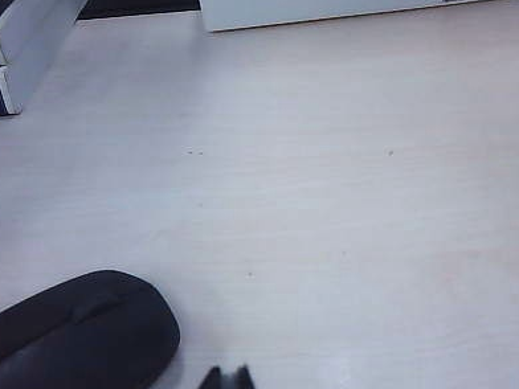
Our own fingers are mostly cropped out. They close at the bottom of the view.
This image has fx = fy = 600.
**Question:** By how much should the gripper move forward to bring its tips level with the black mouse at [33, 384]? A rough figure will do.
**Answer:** Still 6 cm.

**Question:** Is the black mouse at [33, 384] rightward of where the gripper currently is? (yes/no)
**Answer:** no

